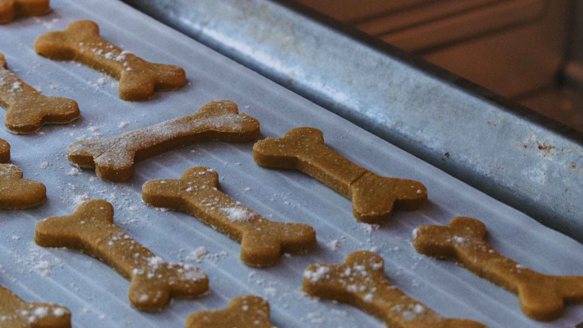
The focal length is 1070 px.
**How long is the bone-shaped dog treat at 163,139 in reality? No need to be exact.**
3 inches

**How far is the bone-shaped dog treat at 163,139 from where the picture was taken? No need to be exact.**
17 inches

